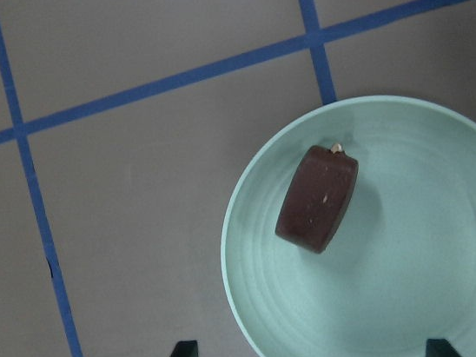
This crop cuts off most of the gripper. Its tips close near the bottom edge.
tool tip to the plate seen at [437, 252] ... 14.2 centimetres
